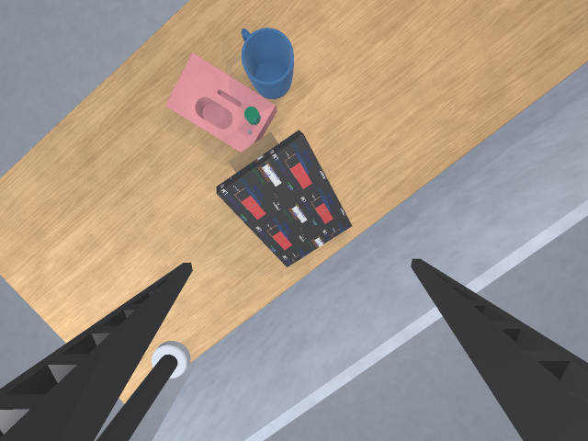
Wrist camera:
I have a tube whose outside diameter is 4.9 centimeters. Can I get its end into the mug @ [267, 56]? yes
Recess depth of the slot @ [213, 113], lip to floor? 3.9 centimeters
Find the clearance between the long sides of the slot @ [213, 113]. 4.3 centimeters
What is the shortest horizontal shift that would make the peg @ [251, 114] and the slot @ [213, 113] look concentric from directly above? 8.3 centimeters
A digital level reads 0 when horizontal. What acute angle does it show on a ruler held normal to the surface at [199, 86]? 90°
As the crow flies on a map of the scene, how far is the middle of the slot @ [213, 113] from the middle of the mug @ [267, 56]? 14.5 centimeters
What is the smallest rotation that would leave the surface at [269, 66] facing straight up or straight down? 0°
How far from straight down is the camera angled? 7°
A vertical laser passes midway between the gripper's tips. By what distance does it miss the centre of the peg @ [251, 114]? 20.5 centimeters
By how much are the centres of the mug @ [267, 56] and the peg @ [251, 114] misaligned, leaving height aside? 9.9 centimeters
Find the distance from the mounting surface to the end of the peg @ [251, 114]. 2.7 centimeters
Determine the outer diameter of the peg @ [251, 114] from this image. 2.9 centimeters
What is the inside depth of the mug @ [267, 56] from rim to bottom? 8.9 centimeters
